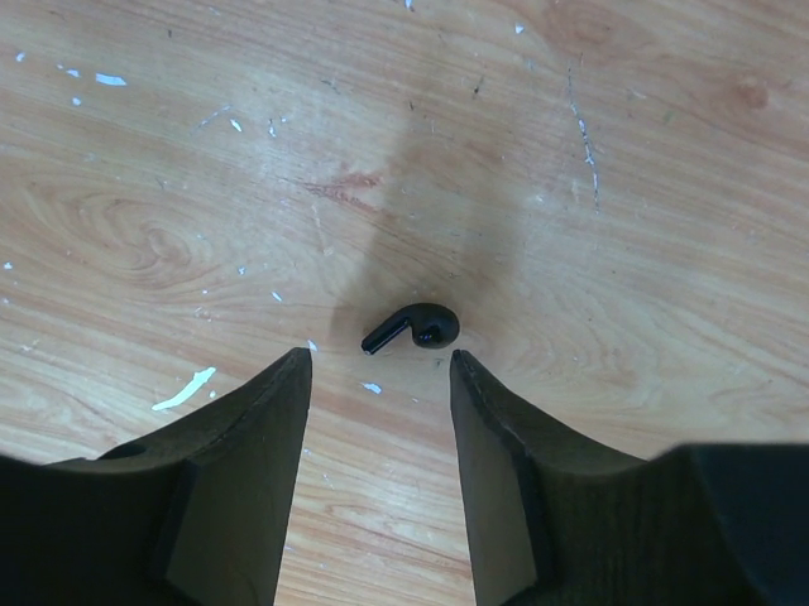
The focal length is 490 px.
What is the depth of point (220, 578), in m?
0.077
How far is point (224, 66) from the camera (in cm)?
13.7
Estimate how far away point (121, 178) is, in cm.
15.2
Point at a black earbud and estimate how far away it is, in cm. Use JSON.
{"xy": [436, 327], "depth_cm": 15.5}
